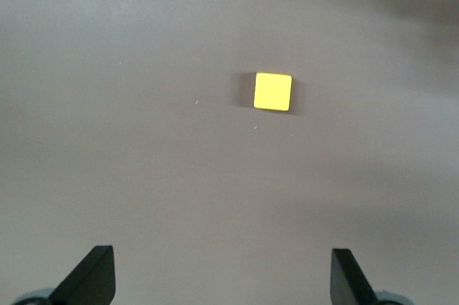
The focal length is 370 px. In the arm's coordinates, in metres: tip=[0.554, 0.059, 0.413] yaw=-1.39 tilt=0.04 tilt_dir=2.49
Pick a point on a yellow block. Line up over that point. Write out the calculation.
Yellow block: pixel (272, 88)
Spot straight below the gripper: (249, 122)
Offset right in the image ≈ 0.035 m
Offset up in the image ≈ 0.056 m
Image right, in the arm's axes = (cos(yaw), sin(yaw)) = (cos(-1.39), sin(-1.39)) = (0.180, -0.984)
Image up, in the arm's axes = (-sin(yaw), cos(yaw)) = (0.984, 0.180)
Move = offset right × image right + offset up × image up = 0.035 × (0.180, -0.984) + 0.056 × (0.984, 0.180) = (0.061, -0.024) m
Target = tip + move = (0.554, 0.059) + (0.061, -0.024) = (0.615, 0.035) m
Distance to move = √(0.061² + (-0.024)²) = 0.066 m
Already lined up (within 0.02 m)? 0.066 ≥ 0.02, so no
